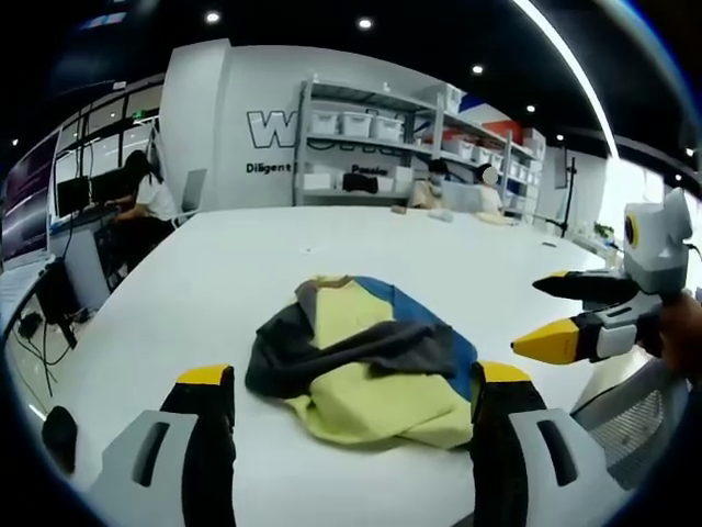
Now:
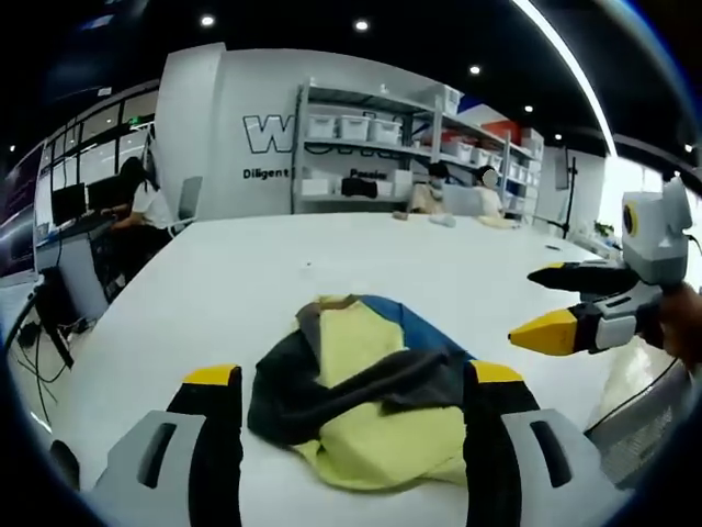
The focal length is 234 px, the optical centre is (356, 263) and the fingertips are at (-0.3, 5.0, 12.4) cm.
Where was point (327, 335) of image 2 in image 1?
[322, 307]
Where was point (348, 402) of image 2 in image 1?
[337, 361]
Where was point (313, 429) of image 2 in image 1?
[304, 384]
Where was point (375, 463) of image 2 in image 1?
[360, 418]
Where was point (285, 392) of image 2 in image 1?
[281, 352]
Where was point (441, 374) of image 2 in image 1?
[427, 346]
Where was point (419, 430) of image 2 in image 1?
[403, 392]
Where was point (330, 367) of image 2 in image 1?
[323, 332]
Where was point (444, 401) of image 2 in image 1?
[428, 369]
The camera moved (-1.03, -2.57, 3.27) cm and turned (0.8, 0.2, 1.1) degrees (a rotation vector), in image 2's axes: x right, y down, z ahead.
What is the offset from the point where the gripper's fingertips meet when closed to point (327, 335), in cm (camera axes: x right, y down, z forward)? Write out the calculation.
Same point in image 1: (322, 307)
Lens distortion: too large to triangulate
Depth by eye ~ 31.6 cm
Right of the camera ~ -4.0 cm
Down from the camera ~ 10.1 cm
From the fingertips = (right, down, depth) - fingertips = (-4.0, 10.1, 31.6) - (-0.3, 5.0, 12.4) = (-3.7, 5.1, 19.2) cm
Between the fingers? no
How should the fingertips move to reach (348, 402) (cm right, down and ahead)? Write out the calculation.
Same point in image 1: (337, 361)
Lens distortion: too large to triangulate
Depth by eye ~ 18.5 cm
Right of the camera ~ -0.7 cm
Down from the camera ~ 12.6 cm
From the fingertips = (right, down, depth) - fingertips = (-0.7, 12.6, 18.5) - (-0.3, 5.0, 12.4) = (-0.4, 7.6, 6.1) cm
Between the fingers? no
